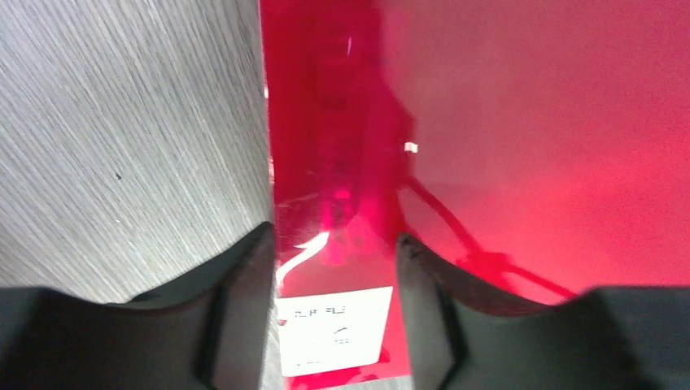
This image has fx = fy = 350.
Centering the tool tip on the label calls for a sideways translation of 0.003 meters to the left.
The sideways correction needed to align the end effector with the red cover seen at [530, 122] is 0.074 meters to the right.
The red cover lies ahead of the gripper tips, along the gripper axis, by 0.025 meters.
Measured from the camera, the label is 0.184 meters away.
